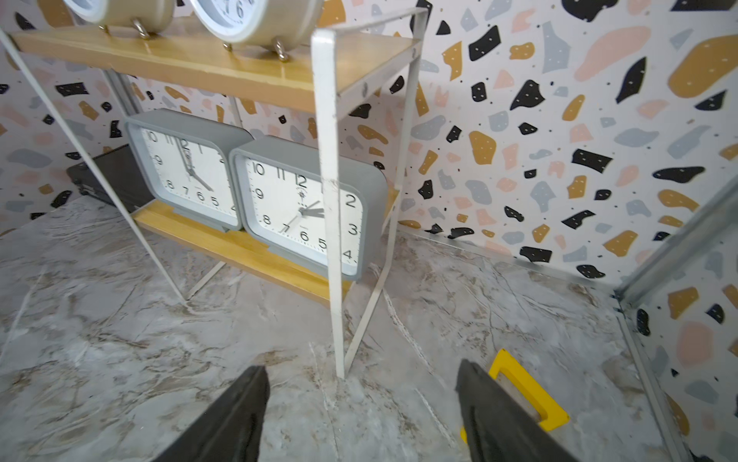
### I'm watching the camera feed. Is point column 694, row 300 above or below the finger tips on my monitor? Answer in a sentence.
Point column 694, row 300 appears above the finger tips in the camera image.

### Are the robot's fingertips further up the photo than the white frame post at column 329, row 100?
No.

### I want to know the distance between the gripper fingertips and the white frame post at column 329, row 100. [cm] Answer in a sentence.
It measures 11.7 cm.

